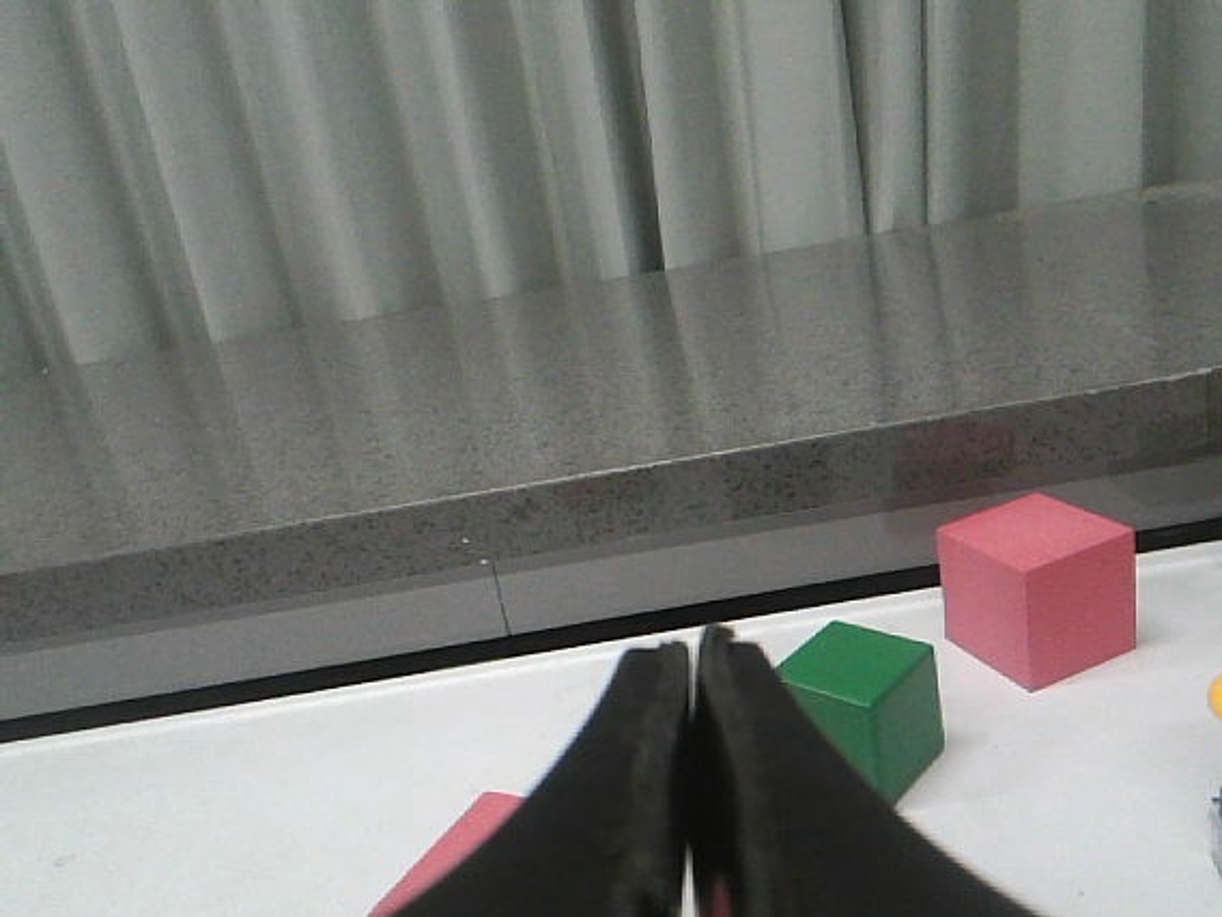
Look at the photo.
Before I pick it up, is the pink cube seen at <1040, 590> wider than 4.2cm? yep
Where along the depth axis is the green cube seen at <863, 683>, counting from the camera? Somewhere near 40.5cm.
